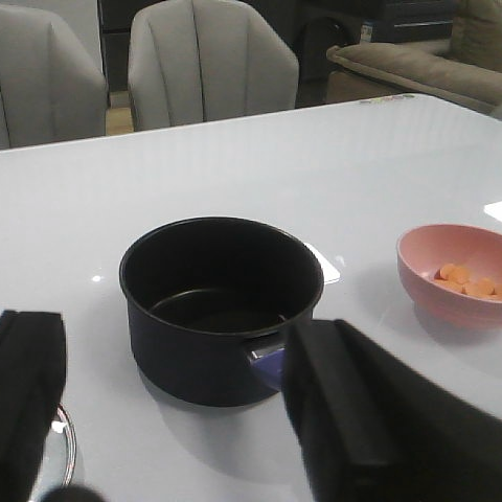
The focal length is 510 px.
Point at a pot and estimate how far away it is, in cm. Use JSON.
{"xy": [217, 288], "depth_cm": 53.2}
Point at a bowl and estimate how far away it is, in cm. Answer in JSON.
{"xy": [431, 246], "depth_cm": 53.0}
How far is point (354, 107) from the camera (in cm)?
104.2
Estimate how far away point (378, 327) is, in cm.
48.0
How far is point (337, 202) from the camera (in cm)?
70.0
